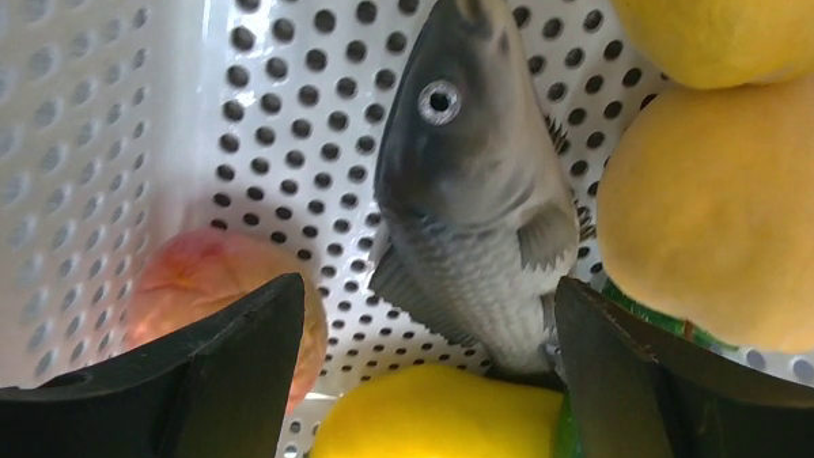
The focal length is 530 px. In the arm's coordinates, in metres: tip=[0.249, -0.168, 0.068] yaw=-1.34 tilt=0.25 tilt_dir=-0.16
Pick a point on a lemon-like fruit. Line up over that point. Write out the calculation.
Lemon-like fruit: at (435, 442)
Going straight down, the gripper lands at: (423, 251)
Gap right in the picture ≈ 0.003 m
Gap up in the picture ≈ -0.095 m
Picture right, in the arm's axes = (cos(yaw), sin(yaw)) = (cos(-1.34), sin(-1.34)) = (0.229, -0.973)
Picture up, in the arm's axes = (-sin(yaw), cos(yaw)) = (0.973, 0.229)
Move = gap right · picture right + gap up · picture up = 0.003 · (0.229, -0.973) + (-0.095) · (0.973, 0.229) = (-0.092, -0.025) m
Target = tip + move = (0.249, -0.168) + (-0.092, -0.025) = (0.157, -0.193) m
Distance to move = √((-0.092)² + (-0.025)²) = 0.095 m
Already lined up (within 0.02 m)? 0.095 ≥ 0.02, so no
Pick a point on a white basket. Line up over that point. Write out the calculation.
White basket: at (272, 61)
Going straight down, the gripper lands at: (423, 251)
Gap right in the picture ≈ -0.042 m
Gap up in the picture ≈ 0.047 m
Picture right, in the arm's axes = (cos(yaw), sin(yaw)) = (cos(-1.34), sin(-1.34)) = (0.229, -0.973)
Picture up, in the arm's axes = (-sin(yaw), cos(yaw)) = (0.973, 0.229)
Move = gap right · picture right + gap up · picture up = -0.042 · (0.229, -0.973) + 0.047 · (0.973, 0.229) = (0.036, 0.052) m
Target = tip + move = (0.249, -0.168) + (0.036, 0.052) = (0.285, -0.116) m
Distance to move = √(0.036² + 0.052²) = 0.063 m
Already lined up (within 0.02 m)? 0.063 ≥ 0.02, so no
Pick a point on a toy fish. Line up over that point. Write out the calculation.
Toy fish: at (470, 184)
Going straight down, the gripper lands at: (423, 251)
Gap right in the picture ≈ 0.013 m
Gap up in the picture ≈ 0.028 m
Picture right, in the arm's axes = (cos(yaw), sin(yaw)) = (cos(-1.34), sin(-1.34)) = (0.229, -0.973)
Picture up, in the arm's axes = (-sin(yaw), cos(yaw)) = (0.973, 0.229)
Move = gap right · picture right + gap up · picture up = 0.013 · (0.229, -0.973) + 0.028 · (0.973, 0.229) = (0.030, -0.006) m
Target = tip + move = (0.249, -0.168) + (0.030, -0.006) = (0.279, -0.174) m
Distance to move = √(0.030² + (-0.006)²) = 0.031 m
Already lined up (within 0.02 m)? 0.031 ≥ 0.02, so no
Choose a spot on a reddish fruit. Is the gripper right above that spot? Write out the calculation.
Reddish fruit: at (204, 287)
Going straight down, the gripper lands at: (423, 251)
Gap right in the picture ≈ -0.066 m
Gap up in the picture ≈ -0.007 m
Picture right, in the arm's axes = (cos(yaw), sin(yaw)) = (cos(-1.34), sin(-1.34)) = (0.229, -0.973)
Picture up, in the arm's axes = (-sin(yaw), cos(yaw)) = (0.973, 0.229)
Move = gap right · picture right + gap up · picture up = -0.066 · (0.229, -0.973) + (-0.007) · (0.973, 0.229) = (-0.022, 0.063) m
Target = tip + move = (0.249, -0.168) + (-0.022, 0.063) = (0.227, -0.105) m
Distance to move = √((-0.022)² + 0.063²) = 0.067 m
Lined up (within 0.02 m)? 0.067 ≥ 0.02, so no
